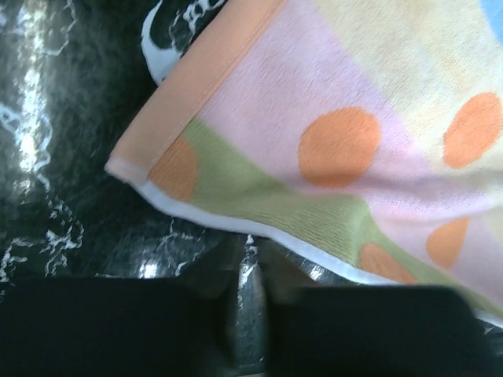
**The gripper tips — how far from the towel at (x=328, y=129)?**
Something like 61 millimeters.

